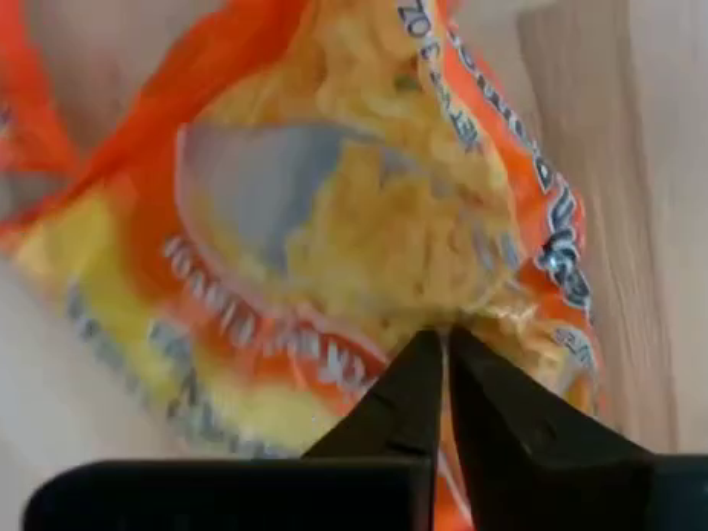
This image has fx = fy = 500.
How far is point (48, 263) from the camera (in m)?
0.107
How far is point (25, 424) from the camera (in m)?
0.143
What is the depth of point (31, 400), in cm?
14.0
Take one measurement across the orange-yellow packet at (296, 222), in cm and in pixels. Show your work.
Physical size ≈ 11.8 cm
Endpoints: (18, 261), (567, 185)
Size in pixels = sqrt((567 - 18)^2 + (261 - 185)^2) = 554 px
